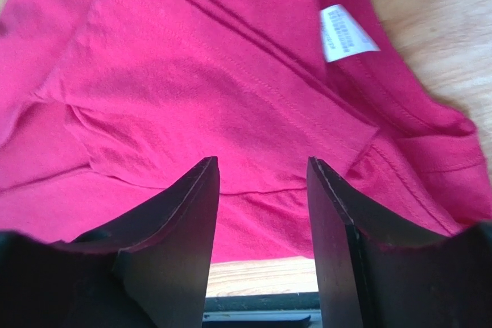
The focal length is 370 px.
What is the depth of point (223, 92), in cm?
21.0
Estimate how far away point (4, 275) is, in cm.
3.3
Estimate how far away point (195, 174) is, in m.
0.120
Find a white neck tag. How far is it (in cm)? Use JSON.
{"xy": [346, 33], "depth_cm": 17.3}
